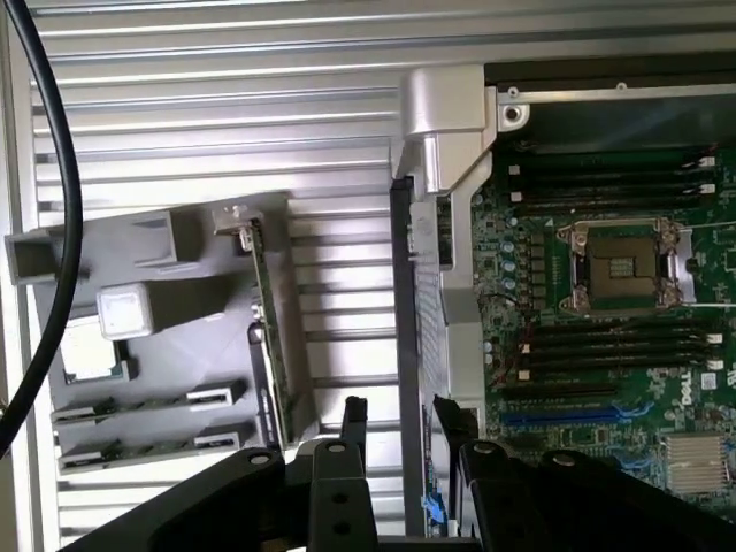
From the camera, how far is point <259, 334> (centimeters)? 30.2 cm.
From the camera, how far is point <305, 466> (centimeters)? 10.8 cm.
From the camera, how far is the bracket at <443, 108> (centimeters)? 20.7 cm.
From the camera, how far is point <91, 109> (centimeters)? 37.8 cm.
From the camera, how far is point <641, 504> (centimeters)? 8.4 cm.
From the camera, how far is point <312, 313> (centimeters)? 38.0 cm.
